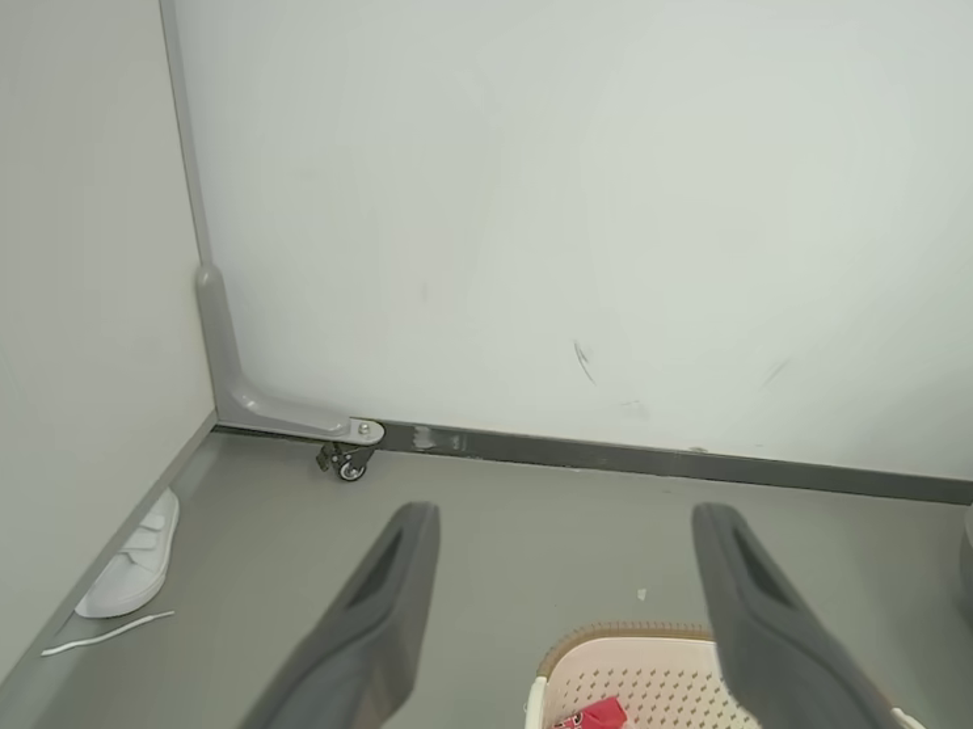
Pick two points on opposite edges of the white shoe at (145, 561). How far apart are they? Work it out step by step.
Real span ~ 12.2 cm
Edge pixels: (101, 618), (176, 522)
Span in the image = sqrt((176 - 101)**2 + (618 - 522)**2) = 122 px
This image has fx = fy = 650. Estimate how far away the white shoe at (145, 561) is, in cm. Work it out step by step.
Distance from the camera = focal length * real span / span in the image = 650 * 12.2 / 122 = 65.0 cm
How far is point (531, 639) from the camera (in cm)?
67.6
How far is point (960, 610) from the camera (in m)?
0.812
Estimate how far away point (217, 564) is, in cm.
68.7
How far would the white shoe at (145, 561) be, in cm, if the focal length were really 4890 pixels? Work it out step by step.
Distance from the camera = focal length * real span / span in the image = 4890 * 12.2 / 122 = 489.0 cm
